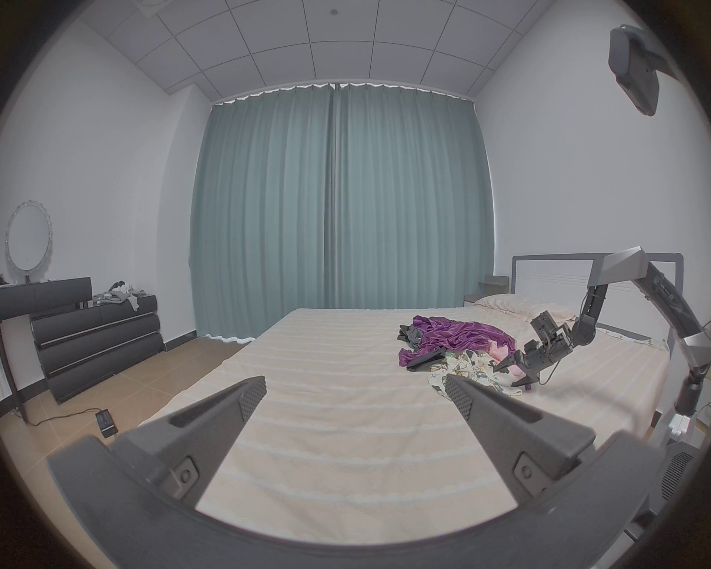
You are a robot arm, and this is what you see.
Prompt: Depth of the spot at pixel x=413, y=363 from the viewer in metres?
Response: The scene depth at the spot at pixel x=413, y=363 is 0.58 m.

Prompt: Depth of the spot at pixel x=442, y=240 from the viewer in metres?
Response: The scene depth at the spot at pixel x=442, y=240 is 1.76 m.

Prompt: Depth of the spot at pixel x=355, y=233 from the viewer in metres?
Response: The scene depth at the spot at pixel x=355, y=233 is 1.74 m.

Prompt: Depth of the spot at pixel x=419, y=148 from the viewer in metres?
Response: The scene depth at the spot at pixel x=419, y=148 is 1.67 m.

